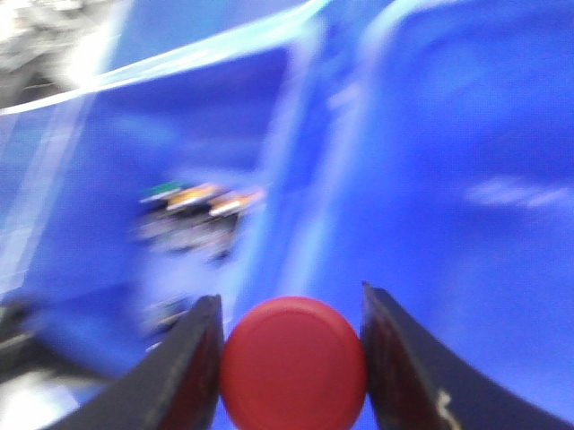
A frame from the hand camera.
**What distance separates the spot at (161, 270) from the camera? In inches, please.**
approximately 23.0 inches

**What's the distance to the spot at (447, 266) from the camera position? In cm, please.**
approximately 32.7 centimeters

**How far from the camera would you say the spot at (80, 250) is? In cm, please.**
approximately 58.5 centimeters

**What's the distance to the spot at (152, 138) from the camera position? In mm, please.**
approximately 629 millimeters

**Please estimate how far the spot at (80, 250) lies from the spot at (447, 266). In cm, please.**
approximately 47.2 centimeters

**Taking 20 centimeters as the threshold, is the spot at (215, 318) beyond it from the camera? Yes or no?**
no

